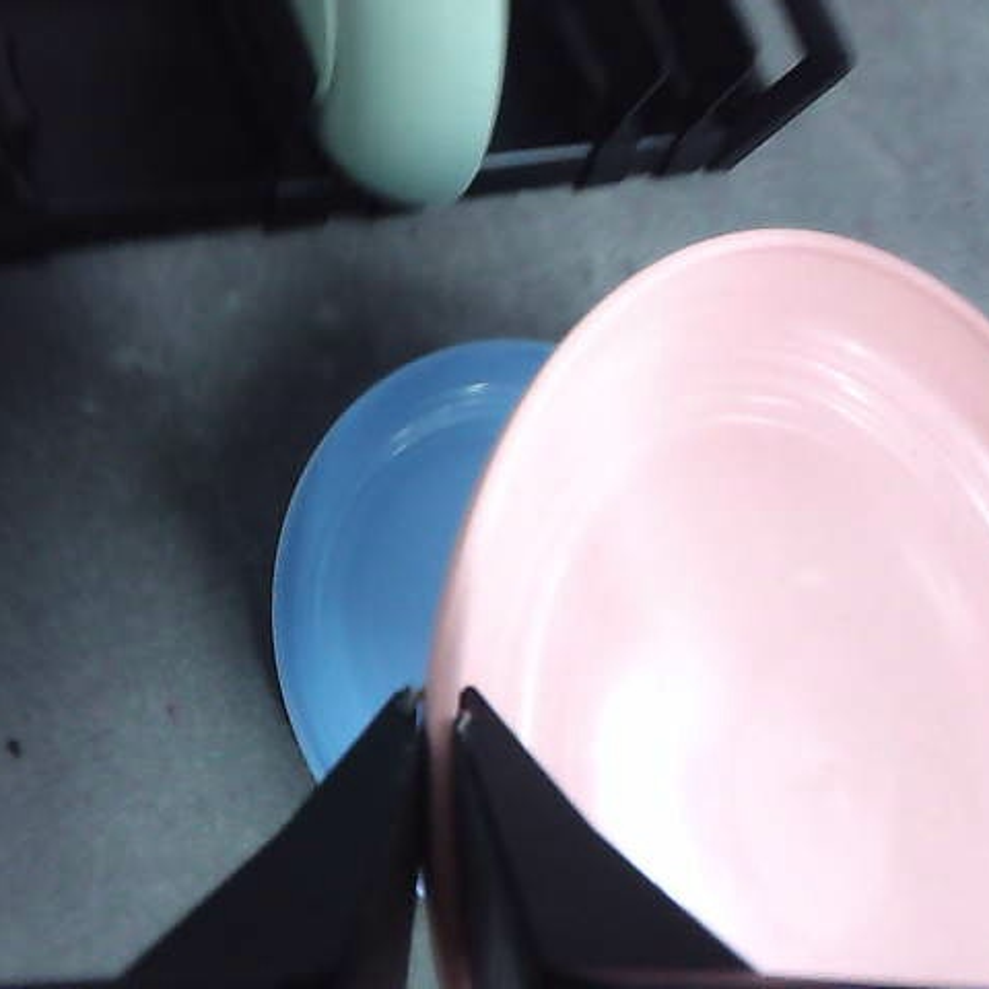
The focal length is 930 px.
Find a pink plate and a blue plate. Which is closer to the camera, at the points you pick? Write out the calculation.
Pink plate: at (763, 596), depth ≈ 16.3 cm
Blue plate: at (378, 503), depth ≈ 31.6 cm
Comparison: 16.3 < 31.6
Closer: pink plate
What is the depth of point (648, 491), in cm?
15.4
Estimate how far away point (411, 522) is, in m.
0.326
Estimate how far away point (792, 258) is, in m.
0.164
